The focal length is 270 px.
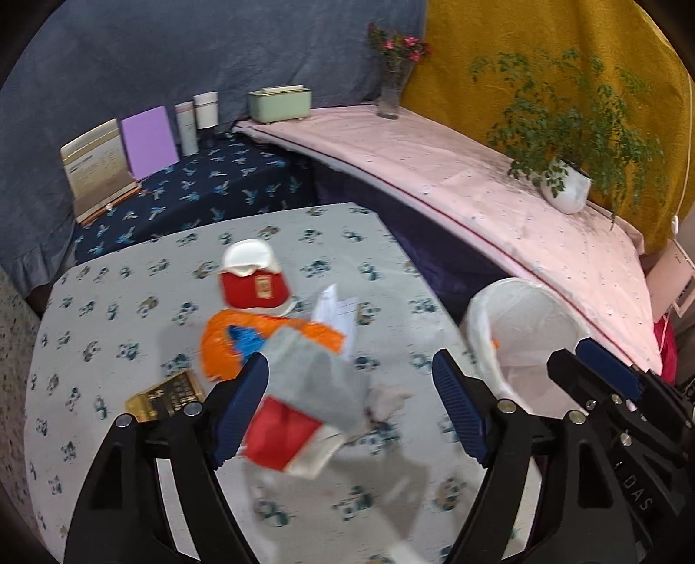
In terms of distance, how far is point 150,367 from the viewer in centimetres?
23.4

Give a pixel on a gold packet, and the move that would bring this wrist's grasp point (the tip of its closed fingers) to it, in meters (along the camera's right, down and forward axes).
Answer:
(167,397), offset (-0.183, 0.082, 0.075)

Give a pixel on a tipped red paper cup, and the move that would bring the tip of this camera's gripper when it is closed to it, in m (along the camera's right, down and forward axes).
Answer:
[254, 277], offset (-0.098, -0.039, 0.137)

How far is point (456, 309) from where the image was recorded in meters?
0.75

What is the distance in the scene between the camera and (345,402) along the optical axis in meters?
0.19

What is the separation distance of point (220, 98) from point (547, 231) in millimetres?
1052

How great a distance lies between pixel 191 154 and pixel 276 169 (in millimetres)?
357

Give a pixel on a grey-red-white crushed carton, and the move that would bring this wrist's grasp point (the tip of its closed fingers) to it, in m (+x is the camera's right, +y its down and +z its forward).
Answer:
(303,408), offset (-0.031, 0.054, 0.041)

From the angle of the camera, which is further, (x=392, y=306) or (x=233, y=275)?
(x=392, y=306)

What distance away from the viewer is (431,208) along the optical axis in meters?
0.46

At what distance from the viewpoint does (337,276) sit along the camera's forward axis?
356mm

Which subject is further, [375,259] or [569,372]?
[375,259]

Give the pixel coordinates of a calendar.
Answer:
[98,169]

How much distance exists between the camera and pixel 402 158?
0.61 metres

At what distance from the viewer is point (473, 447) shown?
0.07 metres

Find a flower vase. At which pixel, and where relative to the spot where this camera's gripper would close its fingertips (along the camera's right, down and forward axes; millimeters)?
[391,87], offset (174, -829, 741)

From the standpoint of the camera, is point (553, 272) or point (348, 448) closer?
point (348, 448)

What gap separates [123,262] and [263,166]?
0.46 m

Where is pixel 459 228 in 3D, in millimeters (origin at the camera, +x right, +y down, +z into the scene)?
(196, -94, 437)

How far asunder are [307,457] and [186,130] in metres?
0.94

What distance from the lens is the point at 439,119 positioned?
3.215ft

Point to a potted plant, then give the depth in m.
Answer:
(564, 191), 0.518 m

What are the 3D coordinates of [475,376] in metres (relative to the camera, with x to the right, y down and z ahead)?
(0.145, 0.109, 0.267)
